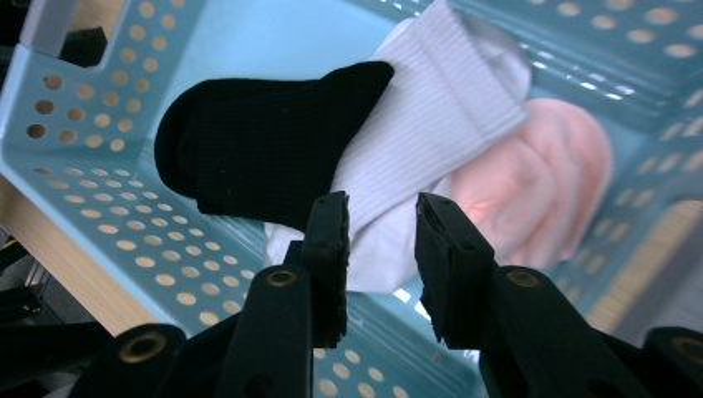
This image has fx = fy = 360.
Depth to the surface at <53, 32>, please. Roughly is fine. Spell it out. nineteen centimetres
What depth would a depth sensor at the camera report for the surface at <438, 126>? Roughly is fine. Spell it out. seventeen centimetres
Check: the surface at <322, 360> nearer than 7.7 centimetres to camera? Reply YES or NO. NO
